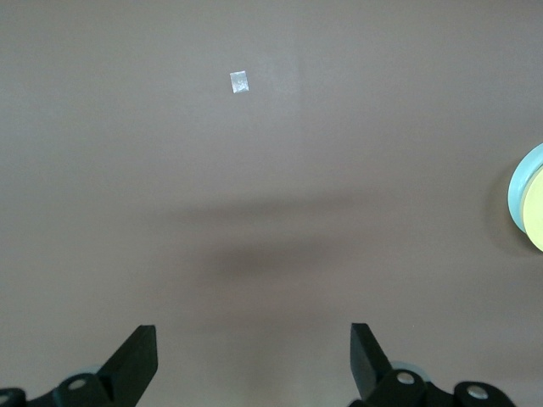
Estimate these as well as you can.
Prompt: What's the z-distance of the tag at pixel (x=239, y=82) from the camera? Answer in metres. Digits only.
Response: 0.505

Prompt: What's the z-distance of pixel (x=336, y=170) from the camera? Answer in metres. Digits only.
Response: 0.537

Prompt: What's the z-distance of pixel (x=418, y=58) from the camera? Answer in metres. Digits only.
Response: 0.504

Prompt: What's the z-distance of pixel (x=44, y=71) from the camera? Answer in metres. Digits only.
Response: 0.494

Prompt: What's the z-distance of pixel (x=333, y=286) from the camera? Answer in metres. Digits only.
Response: 0.579

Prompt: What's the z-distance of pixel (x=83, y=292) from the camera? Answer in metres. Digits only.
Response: 0.569

